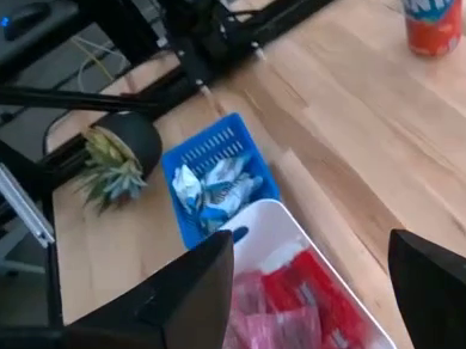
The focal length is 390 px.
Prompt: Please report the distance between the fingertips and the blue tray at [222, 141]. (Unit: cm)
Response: 40.9 centimetres

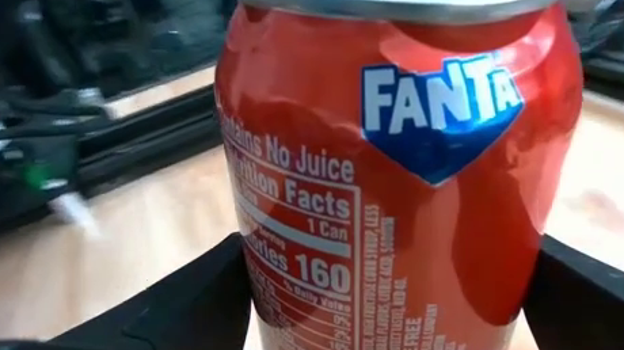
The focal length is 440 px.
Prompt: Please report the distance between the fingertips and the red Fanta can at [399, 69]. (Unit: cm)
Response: 6.1 centimetres

